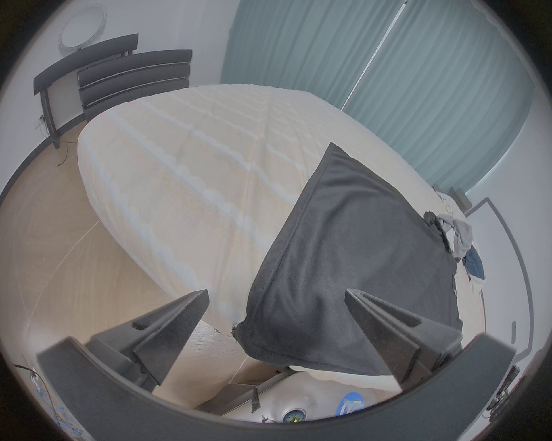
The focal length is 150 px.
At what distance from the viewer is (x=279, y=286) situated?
0.417 feet

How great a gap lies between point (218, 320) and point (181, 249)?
2.95 inches

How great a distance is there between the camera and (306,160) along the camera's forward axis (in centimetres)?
26.7

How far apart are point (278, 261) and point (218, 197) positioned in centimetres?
9.3

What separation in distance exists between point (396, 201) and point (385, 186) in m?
0.050

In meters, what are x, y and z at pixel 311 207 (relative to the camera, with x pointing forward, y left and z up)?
(0.197, -0.050, 0.018)

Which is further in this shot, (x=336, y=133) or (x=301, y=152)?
(x=336, y=133)

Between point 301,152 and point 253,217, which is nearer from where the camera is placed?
point 253,217

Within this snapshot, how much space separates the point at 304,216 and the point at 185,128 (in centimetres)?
24.2

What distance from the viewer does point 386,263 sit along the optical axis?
0.605ft

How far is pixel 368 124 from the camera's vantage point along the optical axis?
115.6cm

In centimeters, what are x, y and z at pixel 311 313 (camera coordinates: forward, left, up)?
(12.1, -3.4, -8.5)

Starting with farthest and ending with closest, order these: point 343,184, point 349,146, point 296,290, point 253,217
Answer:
1. point 349,146
2. point 343,184
3. point 253,217
4. point 296,290

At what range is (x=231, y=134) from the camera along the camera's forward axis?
0.763ft

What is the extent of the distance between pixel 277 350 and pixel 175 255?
0.122 m

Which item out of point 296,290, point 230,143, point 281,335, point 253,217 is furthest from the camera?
point 230,143

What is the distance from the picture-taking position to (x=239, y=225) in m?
0.148

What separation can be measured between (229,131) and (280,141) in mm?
99

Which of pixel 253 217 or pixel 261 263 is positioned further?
pixel 253 217

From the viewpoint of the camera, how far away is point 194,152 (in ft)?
0.590

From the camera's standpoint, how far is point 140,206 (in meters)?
0.122

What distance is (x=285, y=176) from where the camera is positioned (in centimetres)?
21.8

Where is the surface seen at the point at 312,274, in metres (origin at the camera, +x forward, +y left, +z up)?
(0.142, -0.037, -0.054)
